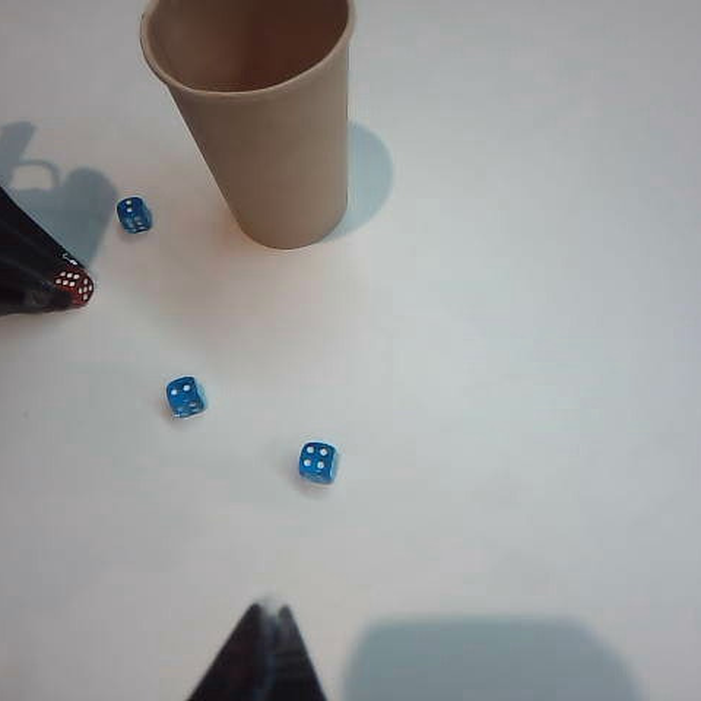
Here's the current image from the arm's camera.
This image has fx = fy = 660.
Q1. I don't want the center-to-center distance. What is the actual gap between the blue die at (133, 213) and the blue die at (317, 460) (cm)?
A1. 13.6cm.

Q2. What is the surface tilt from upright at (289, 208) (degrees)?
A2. 7 deg.

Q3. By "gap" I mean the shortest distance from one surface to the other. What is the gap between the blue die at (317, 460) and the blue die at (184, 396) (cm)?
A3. 4.5cm.

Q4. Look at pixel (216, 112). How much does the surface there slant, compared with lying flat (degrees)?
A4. 81 deg.

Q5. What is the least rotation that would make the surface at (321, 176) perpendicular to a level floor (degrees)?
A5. 8 deg.

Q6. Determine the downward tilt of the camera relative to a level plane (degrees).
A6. 61 deg.

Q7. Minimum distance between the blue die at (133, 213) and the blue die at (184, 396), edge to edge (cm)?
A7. 8.8cm.

